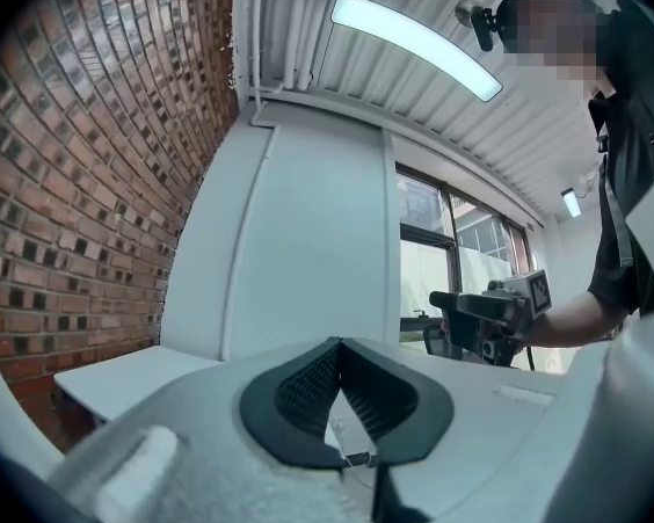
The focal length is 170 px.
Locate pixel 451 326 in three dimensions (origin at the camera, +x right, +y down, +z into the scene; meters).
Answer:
(0.207, 0.112, 0.246)

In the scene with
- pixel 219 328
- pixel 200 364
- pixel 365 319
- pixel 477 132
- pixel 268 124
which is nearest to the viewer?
pixel 200 364

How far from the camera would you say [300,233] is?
1.01 metres

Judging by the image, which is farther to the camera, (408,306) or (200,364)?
(408,306)

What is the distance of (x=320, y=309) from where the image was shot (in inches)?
37.11

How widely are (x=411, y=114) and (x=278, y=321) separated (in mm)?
2127

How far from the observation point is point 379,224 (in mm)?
1133

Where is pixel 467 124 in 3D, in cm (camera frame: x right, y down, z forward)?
(148.4, -144.2, 121.2)

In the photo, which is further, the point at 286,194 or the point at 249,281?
the point at 286,194

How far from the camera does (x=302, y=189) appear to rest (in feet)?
3.51

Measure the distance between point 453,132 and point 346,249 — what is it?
6.150ft

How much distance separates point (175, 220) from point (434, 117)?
7.655 ft

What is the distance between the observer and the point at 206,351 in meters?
0.77

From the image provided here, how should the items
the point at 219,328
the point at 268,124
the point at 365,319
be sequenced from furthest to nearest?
1. the point at 268,124
2. the point at 365,319
3. the point at 219,328

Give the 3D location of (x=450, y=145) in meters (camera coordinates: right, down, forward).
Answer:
(1.350, -1.268, 1.431)

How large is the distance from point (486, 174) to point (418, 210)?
1.17 m

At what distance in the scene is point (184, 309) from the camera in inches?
30.99

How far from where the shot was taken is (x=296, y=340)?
883mm

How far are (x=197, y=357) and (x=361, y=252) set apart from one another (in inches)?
41.77

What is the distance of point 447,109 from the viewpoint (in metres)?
1.14

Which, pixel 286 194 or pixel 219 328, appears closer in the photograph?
pixel 219 328

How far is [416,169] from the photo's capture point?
1.72 m

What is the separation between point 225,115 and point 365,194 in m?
1.17
